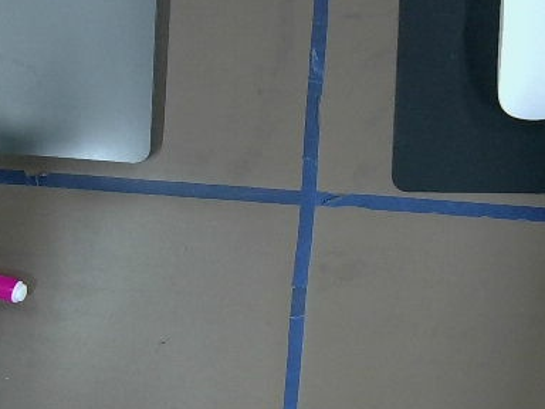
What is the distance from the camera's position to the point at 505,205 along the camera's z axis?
445mm

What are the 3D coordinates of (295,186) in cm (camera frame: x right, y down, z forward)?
(1.6, -1.2, 44.5)

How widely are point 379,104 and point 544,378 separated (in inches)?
9.06

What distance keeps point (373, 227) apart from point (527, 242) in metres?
0.107

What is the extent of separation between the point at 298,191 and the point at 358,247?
57 millimetres

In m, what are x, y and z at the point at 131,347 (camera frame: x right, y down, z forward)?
(-0.100, 0.101, 0.463)

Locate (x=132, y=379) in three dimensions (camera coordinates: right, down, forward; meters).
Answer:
(-0.100, 0.125, 0.466)

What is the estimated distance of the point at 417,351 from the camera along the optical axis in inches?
18.12

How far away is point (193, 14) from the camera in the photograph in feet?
1.414

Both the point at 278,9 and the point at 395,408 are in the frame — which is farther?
the point at 395,408

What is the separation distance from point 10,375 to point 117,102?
0.684ft

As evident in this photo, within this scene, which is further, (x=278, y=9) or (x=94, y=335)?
(x=94, y=335)

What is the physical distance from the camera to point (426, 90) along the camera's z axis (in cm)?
43.5

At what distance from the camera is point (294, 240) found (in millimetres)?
450

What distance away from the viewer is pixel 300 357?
46.2cm

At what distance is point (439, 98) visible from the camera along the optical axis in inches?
17.15

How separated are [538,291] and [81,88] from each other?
34.0 centimetres

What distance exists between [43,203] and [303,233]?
17.7 cm

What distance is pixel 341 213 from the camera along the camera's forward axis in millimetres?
448

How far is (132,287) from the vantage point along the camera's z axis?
1.498 feet
